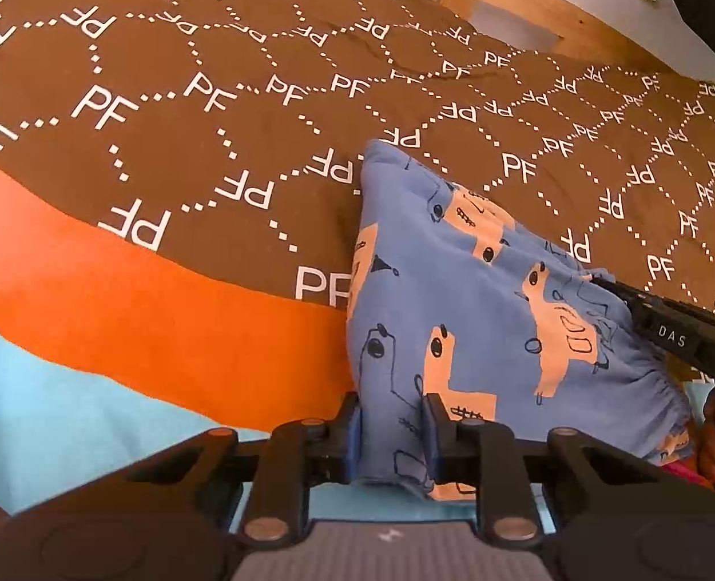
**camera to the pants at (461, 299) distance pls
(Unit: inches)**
7 in

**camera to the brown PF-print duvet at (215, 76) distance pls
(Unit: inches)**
9 in

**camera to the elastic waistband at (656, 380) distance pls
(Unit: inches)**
8 in

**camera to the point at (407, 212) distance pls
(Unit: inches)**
8 in

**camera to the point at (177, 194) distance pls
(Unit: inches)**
8 in

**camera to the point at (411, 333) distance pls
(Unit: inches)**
7 in

